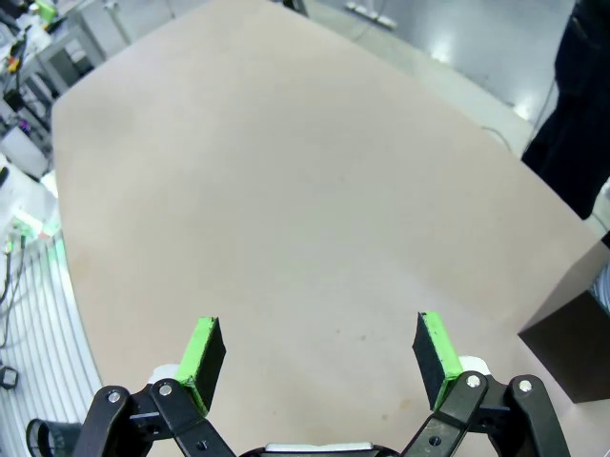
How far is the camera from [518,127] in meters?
1.517

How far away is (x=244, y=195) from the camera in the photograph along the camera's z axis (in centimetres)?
44.2

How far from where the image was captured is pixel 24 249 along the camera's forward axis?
63.8 cm

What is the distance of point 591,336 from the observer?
19.4 centimetres

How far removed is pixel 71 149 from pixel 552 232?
823 mm

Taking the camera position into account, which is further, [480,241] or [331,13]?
[331,13]

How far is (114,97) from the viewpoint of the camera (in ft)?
2.077

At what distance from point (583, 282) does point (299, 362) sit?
0.273m

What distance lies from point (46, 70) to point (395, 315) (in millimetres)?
2194

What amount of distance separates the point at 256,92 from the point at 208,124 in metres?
0.096

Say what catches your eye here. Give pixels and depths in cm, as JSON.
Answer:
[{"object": "black box", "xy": [576, 338], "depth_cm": 21.3}]

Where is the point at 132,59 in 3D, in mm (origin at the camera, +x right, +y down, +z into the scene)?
(-423, -432, 705)

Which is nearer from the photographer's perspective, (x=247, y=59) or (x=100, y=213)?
(x=100, y=213)

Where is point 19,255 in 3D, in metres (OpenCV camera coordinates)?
(-0.681, 0.048, 0.632)

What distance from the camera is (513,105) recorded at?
156.0 centimetres

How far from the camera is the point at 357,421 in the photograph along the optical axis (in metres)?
0.298

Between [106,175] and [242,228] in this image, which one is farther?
[106,175]

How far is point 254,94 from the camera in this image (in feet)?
1.761
